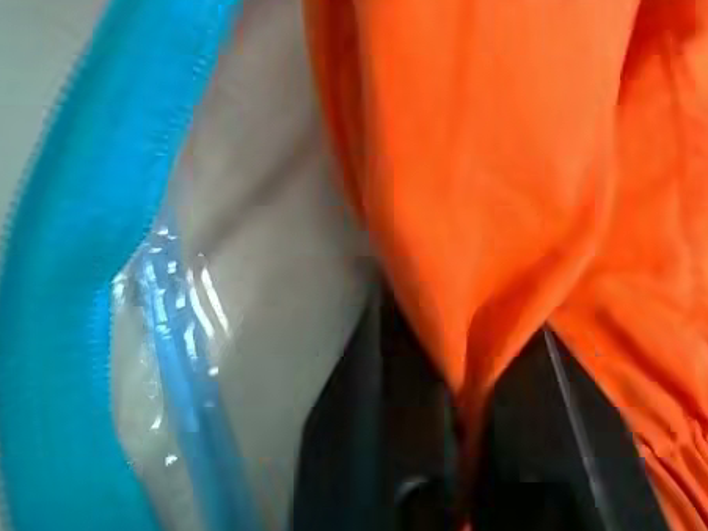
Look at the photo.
Q: Let me know the depth of the point at (x=412, y=200). Use centimetres.
A: The camera is separated from the point at (x=412, y=200) by 6.6 centimetres.
Q: Range to the point at (x=140, y=299), in centimetres?
A: Looking through the camera, the point at (x=140, y=299) is about 8.4 centimetres away.
Q: Depth reading at the point at (x=101, y=324), in centimetres?
A: The camera is separated from the point at (x=101, y=324) by 7.9 centimetres.
Q: From the camera, how far is the point at (x=394, y=255), in centimetres?
A: From the lens, the point at (x=394, y=255) is about 6.7 centimetres away.
